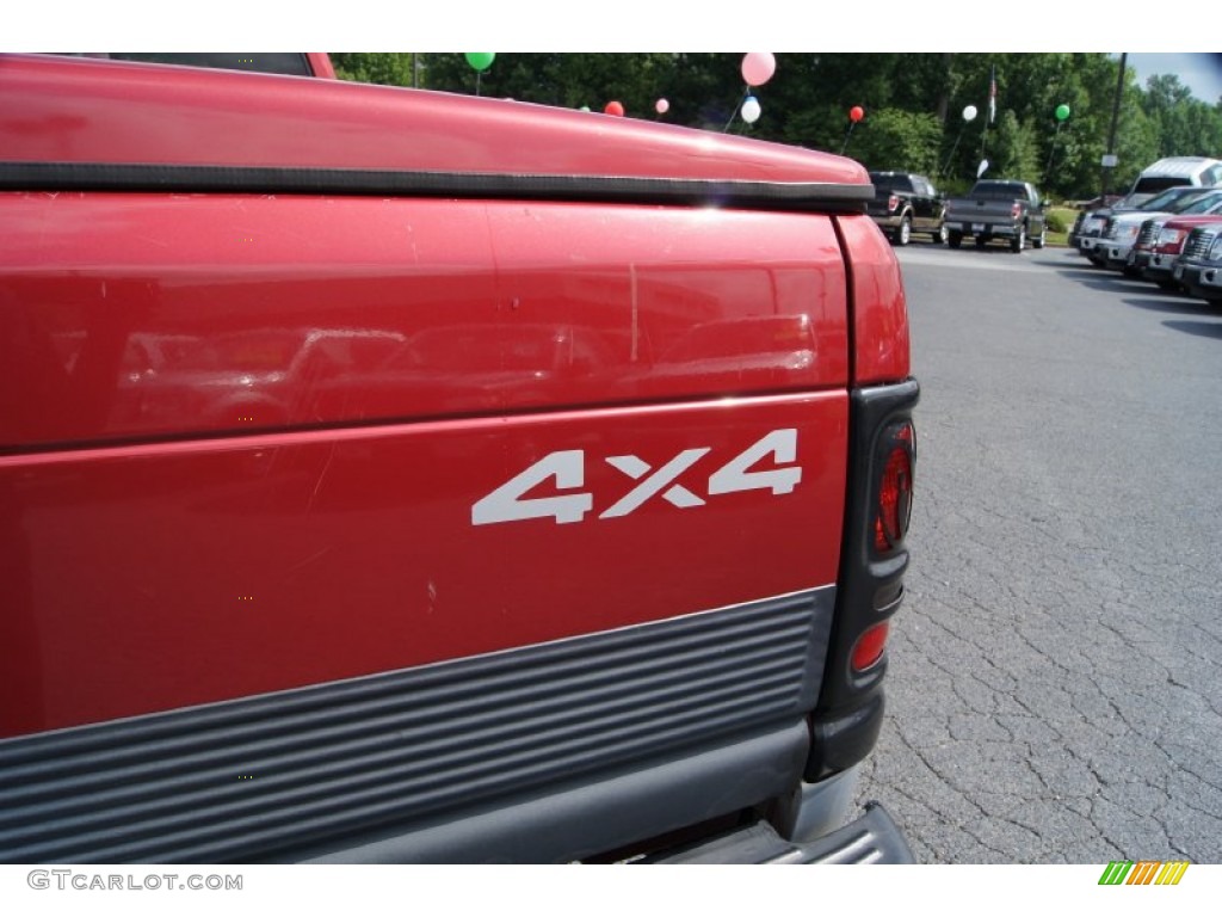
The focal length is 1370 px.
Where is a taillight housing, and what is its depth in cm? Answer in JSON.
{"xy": [866, 577], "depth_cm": 159.5}
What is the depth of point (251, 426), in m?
1.26
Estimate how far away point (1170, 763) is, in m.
2.27
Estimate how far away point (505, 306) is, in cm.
134.3
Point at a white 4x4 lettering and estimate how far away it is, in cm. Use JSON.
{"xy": [647, 488], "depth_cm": 142.9}
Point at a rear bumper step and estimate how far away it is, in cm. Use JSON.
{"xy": [820, 851], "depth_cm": 160.8}
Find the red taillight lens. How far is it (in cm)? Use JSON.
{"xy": [895, 492], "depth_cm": 158.7}
